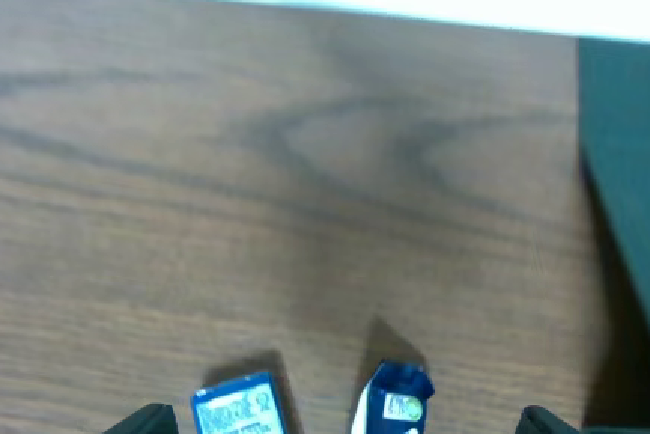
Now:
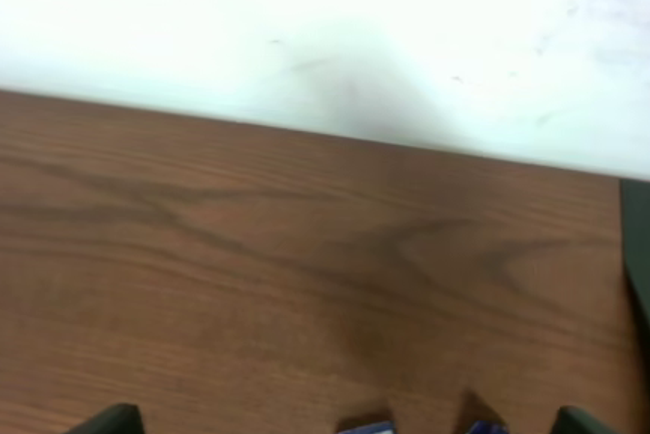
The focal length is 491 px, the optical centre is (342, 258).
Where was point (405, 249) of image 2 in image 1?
[295, 140]
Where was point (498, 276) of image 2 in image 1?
[418, 169]
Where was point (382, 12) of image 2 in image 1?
out of view
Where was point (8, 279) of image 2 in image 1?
out of view
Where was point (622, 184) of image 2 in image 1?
[580, 42]
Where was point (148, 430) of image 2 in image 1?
out of view
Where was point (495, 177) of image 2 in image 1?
[416, 37]
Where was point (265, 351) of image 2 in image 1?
[108, 288]
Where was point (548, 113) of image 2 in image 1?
out of view
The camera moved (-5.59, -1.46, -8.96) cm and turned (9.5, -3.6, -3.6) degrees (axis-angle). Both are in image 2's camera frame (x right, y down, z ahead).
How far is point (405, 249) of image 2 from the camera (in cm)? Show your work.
In image 1: (295, 140)
Lens distortion: small
Without the rotation = (295, 140) rotated by (-9.5, 3.6, 3.6) degrees = (332, 222)
Shift in x = 332 - 405 = -73 px
Pixels from centre = 332 - 342 = -10 px
Depth = (focal length · move right - pixels from centre · move ahead) / shift = (491 · (-5.59) - (-10) · (-8.96)) / (-73) = (-2744.69 - 89.6) / (-73) = -2834.29 / (-73) = 38.8 cm
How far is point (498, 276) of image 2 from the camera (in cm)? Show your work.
In image 1: (418, 169)
Lens distortion: small
Without the rotation = (418, 169) rotated by (-9.5, 3.6, 3.6) degrees = (451, 257)
Shift in x = 451 - 498 = -47 px
Pixels from centre = 451 - 342 = 109 px
Depth = (focal length · move right - pixels from centre · move ahead) / shift = (491 · (-5.59) - 109 · (-8.96)) / (-47) = (-2744.69 - (-976.64)) / (-47) = -1768.05 / (-47) = 37.6 cm
